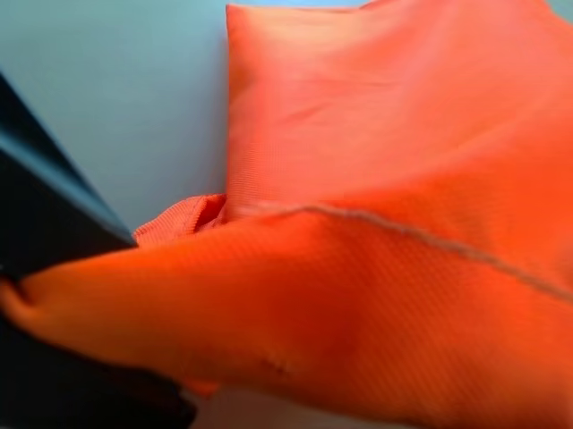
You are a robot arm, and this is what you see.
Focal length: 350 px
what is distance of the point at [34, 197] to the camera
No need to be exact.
6 cm
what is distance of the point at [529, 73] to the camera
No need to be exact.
15 cm
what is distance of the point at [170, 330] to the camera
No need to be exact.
6 cm
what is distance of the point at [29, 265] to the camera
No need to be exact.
6 cm
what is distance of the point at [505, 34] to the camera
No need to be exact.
17 cm
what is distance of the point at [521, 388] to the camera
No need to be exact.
9 cm
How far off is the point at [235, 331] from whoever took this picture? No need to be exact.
7 cm
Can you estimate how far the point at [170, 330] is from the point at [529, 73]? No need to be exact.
17 cm
